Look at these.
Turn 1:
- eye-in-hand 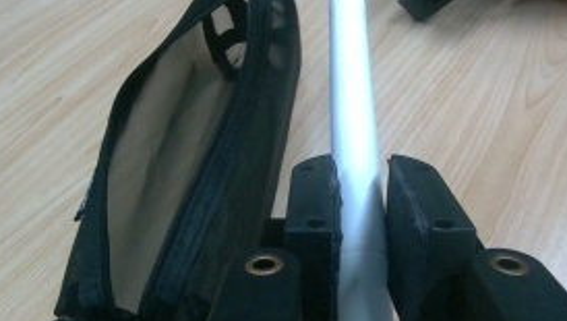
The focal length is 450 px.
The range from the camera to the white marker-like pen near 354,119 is 13cm.
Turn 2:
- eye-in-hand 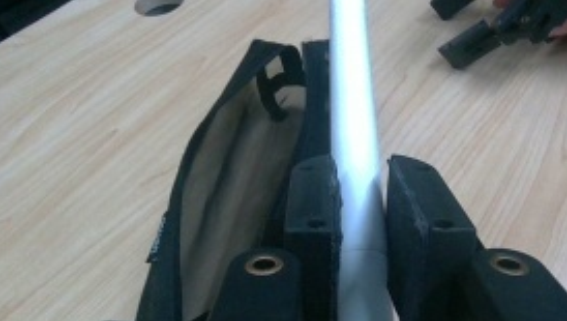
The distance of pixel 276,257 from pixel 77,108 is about 34cm.
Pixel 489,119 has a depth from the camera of 31cm.
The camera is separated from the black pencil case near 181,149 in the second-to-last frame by 28cm.
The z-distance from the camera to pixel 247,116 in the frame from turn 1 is 20cm.
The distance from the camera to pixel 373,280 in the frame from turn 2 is 9cm.
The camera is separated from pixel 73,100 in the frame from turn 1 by 33cm.
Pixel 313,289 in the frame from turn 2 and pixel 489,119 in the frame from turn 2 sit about 28cm from each other.
